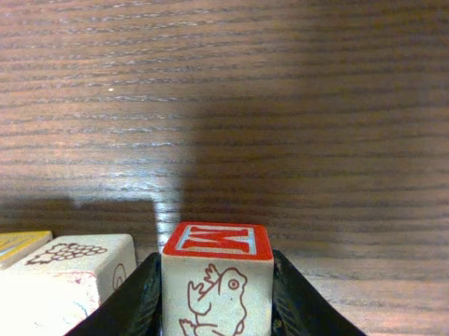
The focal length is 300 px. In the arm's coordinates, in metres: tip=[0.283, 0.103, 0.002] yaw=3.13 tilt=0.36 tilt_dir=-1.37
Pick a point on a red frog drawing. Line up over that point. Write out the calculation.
Red frog drawing: pixel (216, 306)
Going straight down, the gripper lands at: (209, 277)
Error right in the image ≈ 0.004 m
Error up in the image ≈ 0.000 m
Image right, in the arm's axes = (cos(yaw), sin(yaw)) = (cos(3.13), sin(3.13)) = (-1.000, 0.012)
Image up, in the arm's axes = (-sin(yaw), cos(yaw)) = (-0.012, -1.000)
Move = error right × image right + error up × image up = 0.004 × (-1.000, 0.012) + 0.000 × (-0.012, -1.000) = (-0.004, 0.000) m
Target = tip + move = (0.283, 0.103) + (-0.004, 0.000) = (0.279, 0.103) m
Distance to move = √((-0.004)² + 0.000²) = 0.004 m
Lined up already (within 0.02 m)? 0.004 < 0.02, so yes
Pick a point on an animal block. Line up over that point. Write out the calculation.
Animal block: pixel (218, 257)
Going straight down, the gripper lands at: (209, 277)
Error right in the image ≈ 0.004 m
Error up in the image ≈ 0.012 m
Image right, in the arm's axes = (cos(yaw), sin(yaw)) = (cos(3.13), sin(3.13)) = (-1.000, 0.012)
Image up, in the arm's axes = (-sin(yaw), cos(yaw)) = (-0.012, -1.000)
Move = error right × image right + error up × image up = 0.004 × (-1.000, 0.012) + 0.012 × (-0.012, -1.000) = (-0.004, -0.012) m
Target = tip + move = (0.283, 0.103) + (-0.004, -0.012) = (0.279, 0.091) m
Distance to move = √((-0.004)² + (-0.012)²) = 0.013 m
Lined up already (within 0.02 m)? 0.013 < 0.02, so yes
